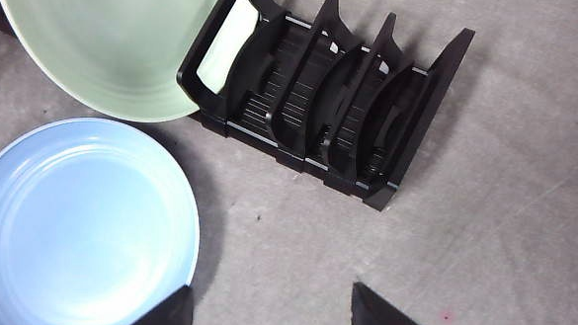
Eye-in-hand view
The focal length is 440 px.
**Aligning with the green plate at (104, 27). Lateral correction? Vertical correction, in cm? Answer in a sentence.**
To face the green plate at (104, 27) head-on, the hand should translate 11.8 centimetres to the left and 6.7 centimetres up.

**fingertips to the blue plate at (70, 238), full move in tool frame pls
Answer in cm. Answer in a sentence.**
You'd move 16.4 centimetres to the left, 9.6 centimetres down and 22.4 centimetres forward.

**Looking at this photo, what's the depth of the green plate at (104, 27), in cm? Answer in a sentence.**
The green plate at (104, 27) lies at roughly 31.7 centimetres from the camera.

